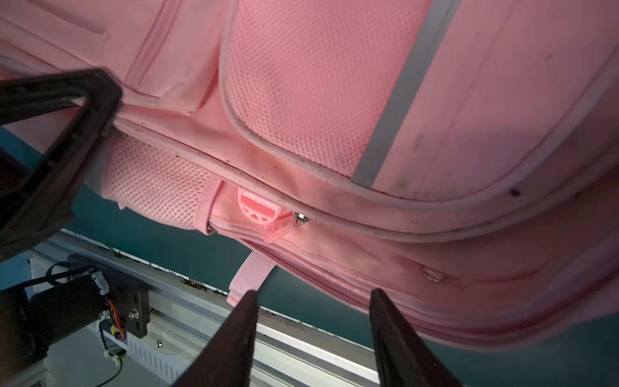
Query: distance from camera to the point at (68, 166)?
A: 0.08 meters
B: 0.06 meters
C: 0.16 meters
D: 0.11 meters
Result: D
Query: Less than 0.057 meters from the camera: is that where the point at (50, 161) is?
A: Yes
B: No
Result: B
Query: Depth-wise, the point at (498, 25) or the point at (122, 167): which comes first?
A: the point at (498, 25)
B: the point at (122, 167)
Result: A
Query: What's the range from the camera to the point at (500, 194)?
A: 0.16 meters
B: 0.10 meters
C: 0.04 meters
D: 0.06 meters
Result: B
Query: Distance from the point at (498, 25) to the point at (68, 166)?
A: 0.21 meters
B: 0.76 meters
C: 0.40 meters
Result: A
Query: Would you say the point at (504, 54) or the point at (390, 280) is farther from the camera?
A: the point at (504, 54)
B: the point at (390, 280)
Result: B
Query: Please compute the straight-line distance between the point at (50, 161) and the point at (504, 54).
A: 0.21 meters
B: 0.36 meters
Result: A
